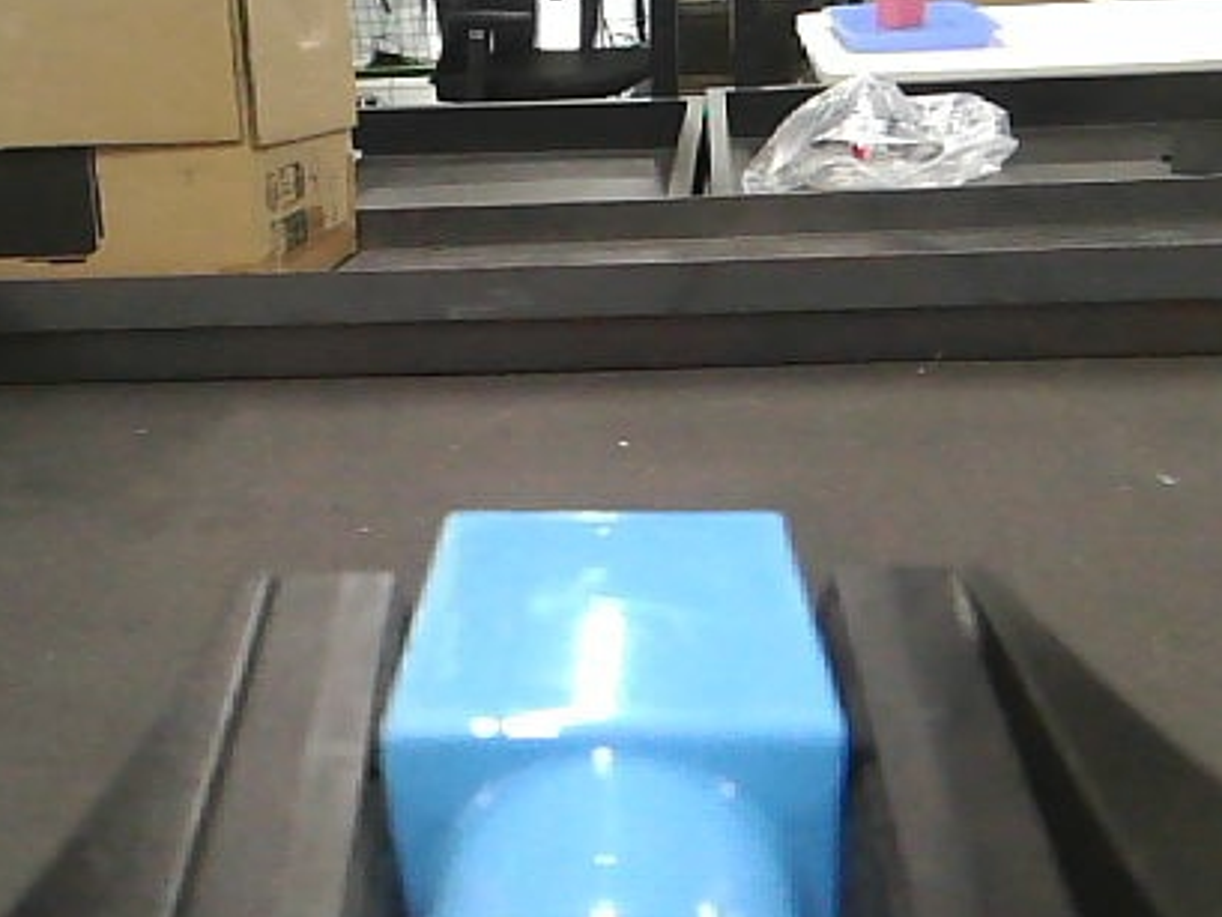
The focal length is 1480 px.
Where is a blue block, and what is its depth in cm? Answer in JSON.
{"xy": [616, 721], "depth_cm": 8.9}
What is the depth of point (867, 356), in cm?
94.7
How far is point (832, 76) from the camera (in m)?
1.942
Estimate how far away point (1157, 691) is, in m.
0.612
